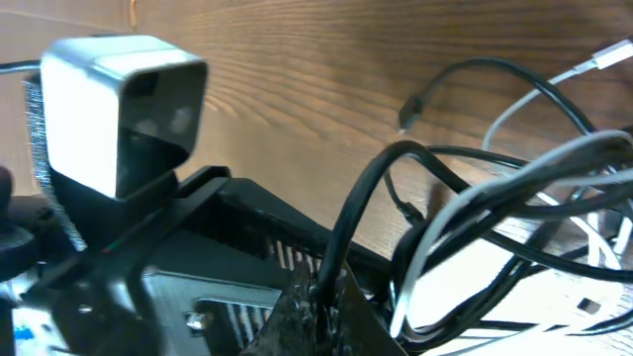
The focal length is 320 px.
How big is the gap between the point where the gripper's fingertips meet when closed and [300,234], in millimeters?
38

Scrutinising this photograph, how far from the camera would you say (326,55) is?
0.304 metres

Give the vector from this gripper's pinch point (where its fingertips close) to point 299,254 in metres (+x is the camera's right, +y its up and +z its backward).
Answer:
(-0.006, 0.002, -0.039)

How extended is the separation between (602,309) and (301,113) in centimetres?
27.6

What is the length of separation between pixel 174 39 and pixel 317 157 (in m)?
0.430

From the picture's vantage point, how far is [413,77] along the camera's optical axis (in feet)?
0.787

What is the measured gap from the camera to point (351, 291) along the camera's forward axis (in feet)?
0.249

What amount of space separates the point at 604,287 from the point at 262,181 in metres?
0.330

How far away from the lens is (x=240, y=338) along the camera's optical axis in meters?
0.108

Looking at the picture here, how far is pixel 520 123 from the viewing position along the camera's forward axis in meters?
0.191

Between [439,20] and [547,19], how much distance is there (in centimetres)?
6.5

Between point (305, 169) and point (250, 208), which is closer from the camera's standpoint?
point (250, 208)

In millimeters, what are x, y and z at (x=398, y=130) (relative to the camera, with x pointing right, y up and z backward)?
(67, 37, -255)

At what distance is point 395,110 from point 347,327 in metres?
0.217

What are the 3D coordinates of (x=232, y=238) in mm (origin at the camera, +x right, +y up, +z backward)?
(-36, -28, -142)

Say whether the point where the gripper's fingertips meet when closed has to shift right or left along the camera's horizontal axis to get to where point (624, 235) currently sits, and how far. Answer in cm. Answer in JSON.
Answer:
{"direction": "right", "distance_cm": 15.4}

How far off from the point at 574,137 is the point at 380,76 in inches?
5.45

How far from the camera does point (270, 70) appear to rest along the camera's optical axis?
0.373 metres

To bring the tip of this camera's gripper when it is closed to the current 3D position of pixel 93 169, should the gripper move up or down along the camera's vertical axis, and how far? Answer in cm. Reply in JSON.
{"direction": "up", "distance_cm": 3.7}

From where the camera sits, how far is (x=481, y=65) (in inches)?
8.02

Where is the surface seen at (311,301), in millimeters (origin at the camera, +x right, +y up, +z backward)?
(-1, -30, -78)

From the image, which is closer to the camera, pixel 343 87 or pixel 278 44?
pixel 343 87

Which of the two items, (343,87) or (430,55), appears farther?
(343,87)

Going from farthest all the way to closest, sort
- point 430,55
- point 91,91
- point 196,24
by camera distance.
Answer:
point 196,24 > point 430,55 > point 91,91

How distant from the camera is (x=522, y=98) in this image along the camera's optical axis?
0.620ft

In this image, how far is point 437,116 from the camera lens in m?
0.229

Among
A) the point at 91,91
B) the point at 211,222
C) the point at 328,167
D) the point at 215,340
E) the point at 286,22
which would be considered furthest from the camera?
the point at 286,22
